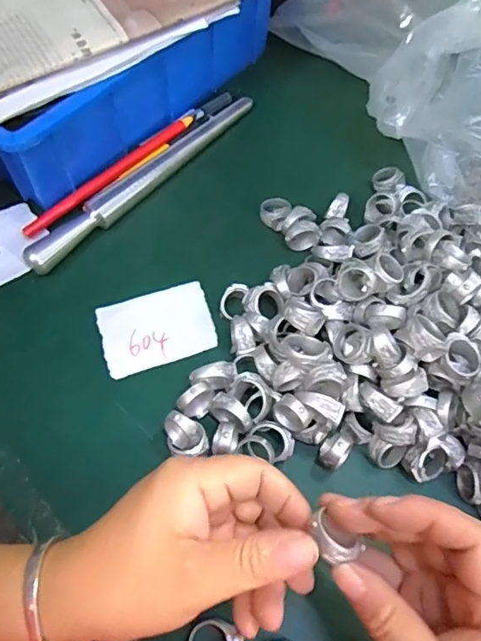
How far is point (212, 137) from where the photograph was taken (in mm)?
435

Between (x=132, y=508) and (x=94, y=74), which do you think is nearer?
(x=132, y=508)

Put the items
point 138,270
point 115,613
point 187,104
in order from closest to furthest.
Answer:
point 115,613, point 138,270, point 187,104

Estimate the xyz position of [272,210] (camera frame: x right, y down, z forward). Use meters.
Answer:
(0.025, -0.084, 0.389)

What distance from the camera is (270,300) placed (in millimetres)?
363

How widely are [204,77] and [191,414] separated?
0.293 m

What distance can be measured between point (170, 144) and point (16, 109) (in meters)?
0.127

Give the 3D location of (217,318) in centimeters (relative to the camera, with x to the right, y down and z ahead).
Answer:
(-1.6, -0.1, 36.4)

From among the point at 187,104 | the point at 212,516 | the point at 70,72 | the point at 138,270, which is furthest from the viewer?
the point at 187,104

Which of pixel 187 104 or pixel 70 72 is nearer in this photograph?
pixel 70 72

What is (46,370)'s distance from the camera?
1.130 ft

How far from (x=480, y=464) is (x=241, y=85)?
0.372 m

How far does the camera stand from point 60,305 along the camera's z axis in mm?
365

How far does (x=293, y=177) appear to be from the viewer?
0.450 meters

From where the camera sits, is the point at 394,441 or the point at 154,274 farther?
the point at 154,274

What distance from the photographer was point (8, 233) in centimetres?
38.2

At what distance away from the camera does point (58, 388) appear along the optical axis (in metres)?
0.337

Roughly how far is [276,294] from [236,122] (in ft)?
0.618

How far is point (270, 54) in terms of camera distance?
48.0 centimetres

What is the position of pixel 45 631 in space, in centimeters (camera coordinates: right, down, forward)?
(-7.9, 12.6, 20.7)

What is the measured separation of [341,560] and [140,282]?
0.235m

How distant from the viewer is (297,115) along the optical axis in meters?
0.467
